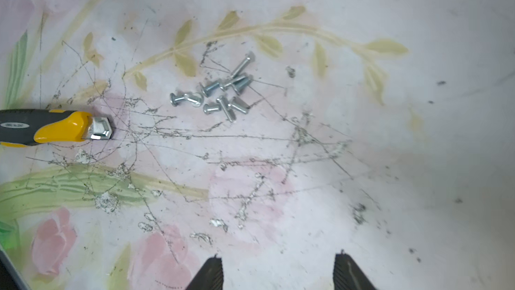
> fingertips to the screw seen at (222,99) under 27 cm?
yep
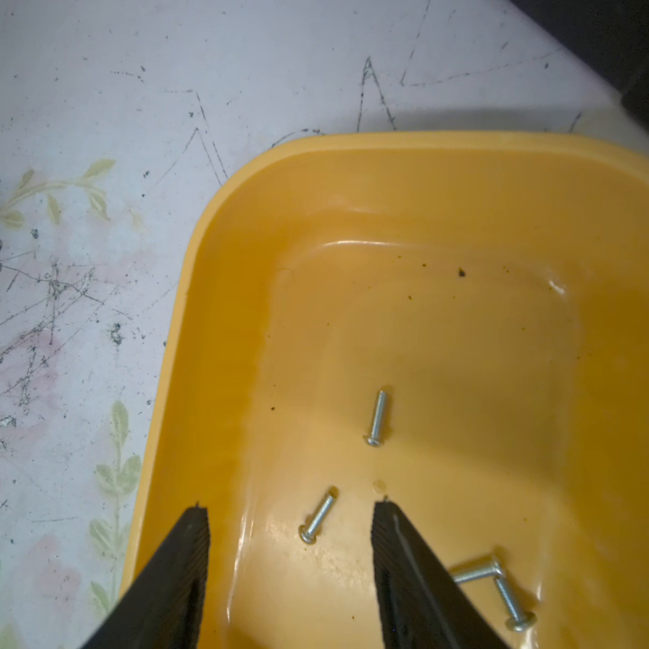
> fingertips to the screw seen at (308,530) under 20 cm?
yep
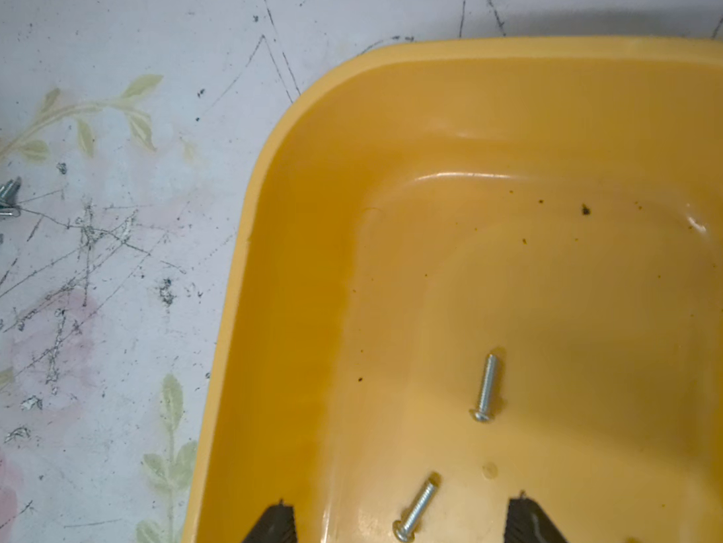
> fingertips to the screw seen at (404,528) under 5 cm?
nope
